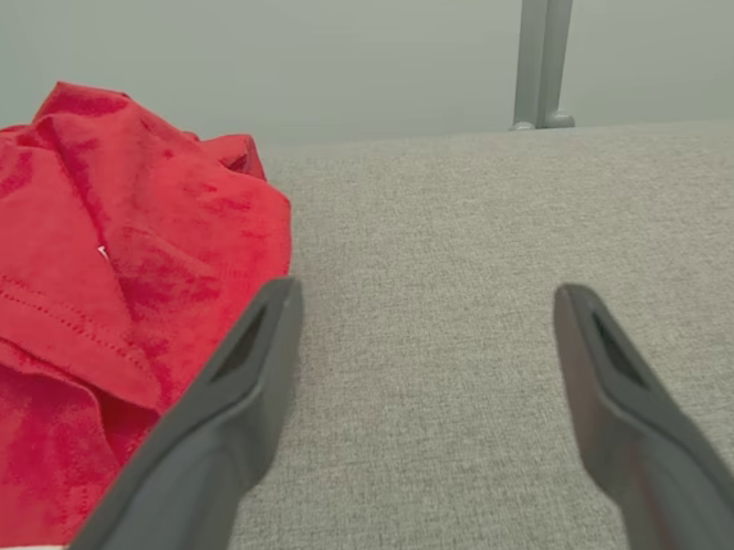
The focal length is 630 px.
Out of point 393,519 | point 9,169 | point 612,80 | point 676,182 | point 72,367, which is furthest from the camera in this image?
point 612,80

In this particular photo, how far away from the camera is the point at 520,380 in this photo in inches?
9.62

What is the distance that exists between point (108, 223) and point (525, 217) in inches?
8.39

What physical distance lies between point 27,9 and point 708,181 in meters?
0.613

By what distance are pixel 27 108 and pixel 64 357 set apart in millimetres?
574

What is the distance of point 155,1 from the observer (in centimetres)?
61.4

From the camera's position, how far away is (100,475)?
0.183 meters

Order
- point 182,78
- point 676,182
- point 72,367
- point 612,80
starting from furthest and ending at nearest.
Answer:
point 612,80 > point 182,78 > point 676,182 > point 72,367

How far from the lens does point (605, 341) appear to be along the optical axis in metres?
0.089

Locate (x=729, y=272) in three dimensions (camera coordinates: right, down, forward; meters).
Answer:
(0.172, -0.001, 0.287)

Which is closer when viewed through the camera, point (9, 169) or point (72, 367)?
point (72, 367)

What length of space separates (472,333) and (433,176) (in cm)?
15.0

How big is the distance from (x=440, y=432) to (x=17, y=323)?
0.143 m

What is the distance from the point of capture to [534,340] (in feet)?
0.853

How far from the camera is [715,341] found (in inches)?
9.91

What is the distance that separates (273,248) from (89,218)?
2.57 inches

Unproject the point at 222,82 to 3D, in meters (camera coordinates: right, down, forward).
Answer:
(-0.154, -0.206, 0.670)

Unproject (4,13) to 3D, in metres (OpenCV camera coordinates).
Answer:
(-0.346, -0.250, 0.600)

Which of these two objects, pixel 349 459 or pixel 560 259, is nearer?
pixel 349 459

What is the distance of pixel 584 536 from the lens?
19.5cm

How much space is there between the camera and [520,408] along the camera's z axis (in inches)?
9.20

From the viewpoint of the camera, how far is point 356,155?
42.5 cm

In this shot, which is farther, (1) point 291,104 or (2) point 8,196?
(1) point 291,104
